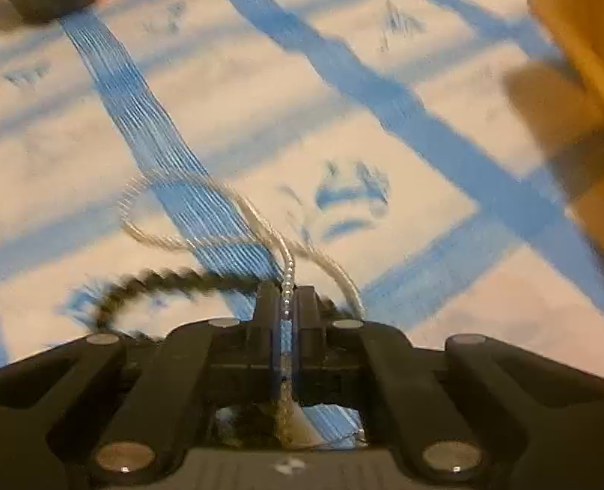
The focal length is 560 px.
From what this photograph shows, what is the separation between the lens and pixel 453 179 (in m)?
0.248

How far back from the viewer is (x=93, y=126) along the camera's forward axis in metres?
0.292

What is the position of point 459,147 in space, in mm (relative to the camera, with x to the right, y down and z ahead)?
(77, -47, 263)

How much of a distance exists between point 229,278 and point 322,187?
0.204ft

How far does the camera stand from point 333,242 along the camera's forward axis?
0.760 ft

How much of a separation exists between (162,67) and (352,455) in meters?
0.307

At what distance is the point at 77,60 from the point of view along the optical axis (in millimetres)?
340

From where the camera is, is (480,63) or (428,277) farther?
(480,63)

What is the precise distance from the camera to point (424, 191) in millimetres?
245

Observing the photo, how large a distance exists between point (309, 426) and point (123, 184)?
0.489ft

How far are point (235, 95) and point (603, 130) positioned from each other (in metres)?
0.204

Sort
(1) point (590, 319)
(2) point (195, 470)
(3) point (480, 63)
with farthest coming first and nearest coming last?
(3) point (480, 63)
(1) point (590, 319)
(2) point (195, 470)

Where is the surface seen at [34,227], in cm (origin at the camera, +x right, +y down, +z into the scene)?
(-12.7, -0.5, 24.5)

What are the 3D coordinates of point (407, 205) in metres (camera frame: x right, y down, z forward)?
(0.046, -0.017, 0.242)

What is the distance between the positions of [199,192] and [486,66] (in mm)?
182

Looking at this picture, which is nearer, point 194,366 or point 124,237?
point 194,366

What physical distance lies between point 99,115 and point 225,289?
14.6 cm

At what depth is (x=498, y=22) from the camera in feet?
1.111

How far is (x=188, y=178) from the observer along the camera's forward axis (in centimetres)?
26.1

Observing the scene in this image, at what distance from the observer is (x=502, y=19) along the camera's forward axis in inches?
13.38

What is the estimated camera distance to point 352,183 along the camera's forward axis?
0.827ft

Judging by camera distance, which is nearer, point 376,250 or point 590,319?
point 590,319

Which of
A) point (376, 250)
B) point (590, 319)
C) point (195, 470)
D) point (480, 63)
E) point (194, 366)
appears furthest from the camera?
point (480, 63)
